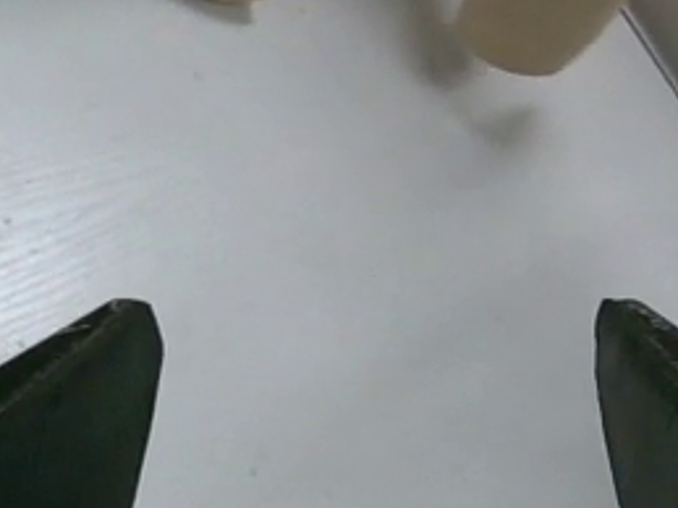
The surface at [456, 404] sits 49.0 centimetres from the camera.
The range from the camera to the surface at [320, 100] is 52.8 centimetres.
In this photo, of the surface at [660, 349] and the surface at [655, 48], the more distant one is the surface at [655, 48].
Measured from the camera, the surface at [658, 415] is 11.2 centimetres away.
In camera coordinates, the surface at [9, 391] has a depth of 10.8 centimetres.
The camera sees the surface at [111, 213] at a depth of 43.5 centimetres.
Going straight from the surface at [111, 213] to the surface at [320, 100] covers 14.1 centimetres.
The segment joining the surface at [658, 415] and the surface at [9, 391] has a length of 6.9 centimetres.
